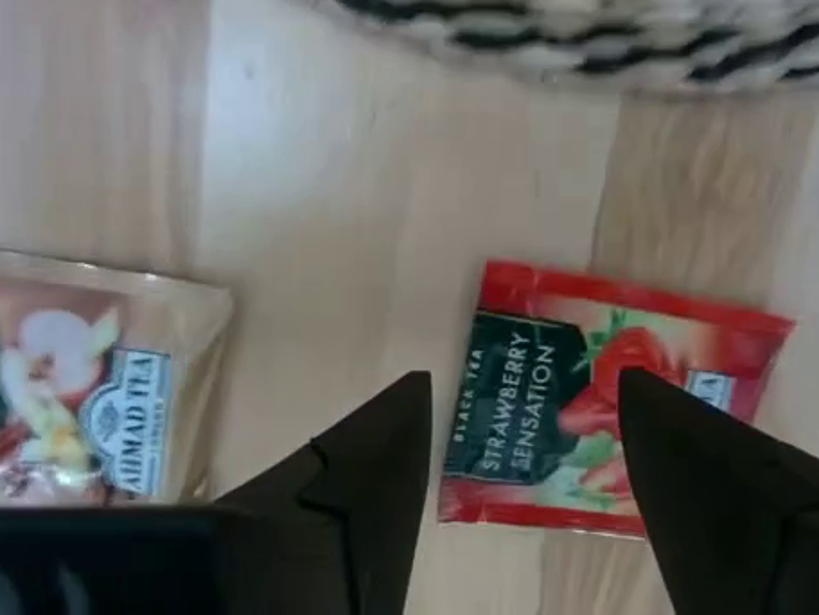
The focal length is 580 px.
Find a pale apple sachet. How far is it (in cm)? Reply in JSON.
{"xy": [60, 353], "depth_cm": 12.2}
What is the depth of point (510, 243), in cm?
12.8
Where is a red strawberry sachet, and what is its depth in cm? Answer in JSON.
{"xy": [570, 328], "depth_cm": 13.2}
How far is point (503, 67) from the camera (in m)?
0.12
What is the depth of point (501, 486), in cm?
13.9
